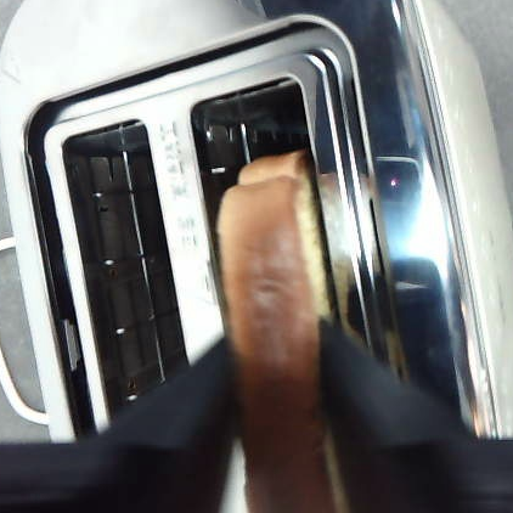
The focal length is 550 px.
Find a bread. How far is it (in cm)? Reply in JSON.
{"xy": [275, 282], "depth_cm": 11.1}
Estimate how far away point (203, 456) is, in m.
0.09
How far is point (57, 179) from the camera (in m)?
0.19
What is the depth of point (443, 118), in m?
0.14
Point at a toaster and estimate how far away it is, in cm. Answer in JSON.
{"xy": [180, 56], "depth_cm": 16.5}
